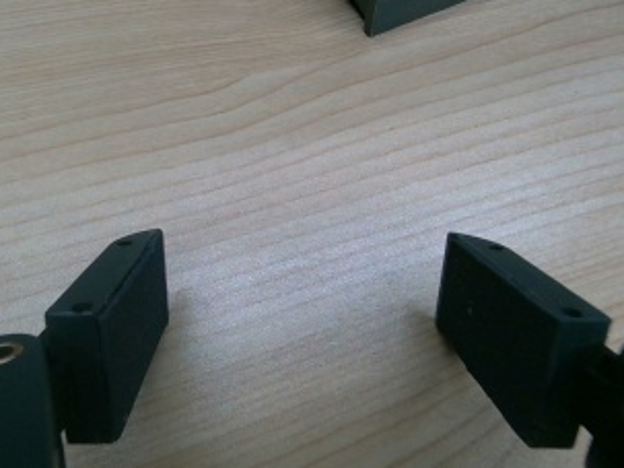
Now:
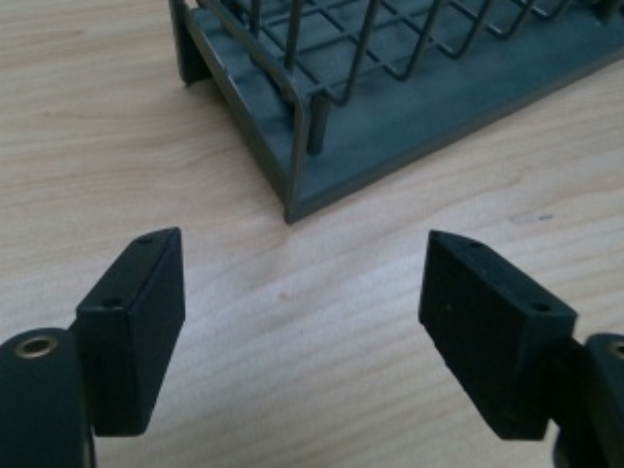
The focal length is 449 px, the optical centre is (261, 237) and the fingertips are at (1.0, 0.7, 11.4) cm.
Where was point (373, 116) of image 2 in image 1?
out of view
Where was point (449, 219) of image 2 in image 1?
[551, 34]
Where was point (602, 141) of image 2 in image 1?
out of view
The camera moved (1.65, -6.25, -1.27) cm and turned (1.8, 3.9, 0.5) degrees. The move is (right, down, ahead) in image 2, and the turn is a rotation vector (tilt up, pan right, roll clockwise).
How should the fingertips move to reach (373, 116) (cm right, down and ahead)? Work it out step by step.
In image 1: out of view, so can't triangulate
Depth by eye ~ 18.2 cm
Right of the camera = (x - centre x) * depth / focal length = (373 - 261) * 18.2 / 449 = 4.5 cm
Down from the camera = (y - centre y) * depth / focal length = (116 - 237) * 18.2 / 449 = -4.9 cm
Offset = (right, down, depth) - fingertips = (4.5, -4.9, 18.2) - (1.0, 0.7, 11.4) = (3.5, -5.6, 6.8) cm
If I closed now, would that point be between the fingertips? no
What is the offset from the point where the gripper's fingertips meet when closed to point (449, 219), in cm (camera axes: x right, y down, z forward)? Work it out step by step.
In image 1: (551, 34)
Lens distortion: small
Without the rotation = (551, 34) rotated by (-1.8, -3.9, -0.5) degrees = (504, 56)
Parallax in y = 56 - 219 = -163 px
Pixels from centre = 56 - 237 = -181 px
Depth = (focal length * move down - pixels from centre * move ahead) / parallax = (449 * (-6.25) - (-181) * (-1.27)) / (-163) = (-2806.25 - 229.87) / (-163) = -3036.12 / (-163) = 18.6 cm
Right of the camera = (x - centre x) * depth / focal length = (449 - 261) * 18.6 / 449 = 7.8 cm
Down from the camera = (y - centre y) * depth / focal length = (219 - 237) * 18.6 / 449 = -0.7 cm
Offset = (right, down, depth) - fingertips = (7.8, -0.7, 18.6) - (1.0, 0.7, 11.4) = (6.8, -1.4, 7.2) cm
If I closed now, would that point be between the fingertips? no
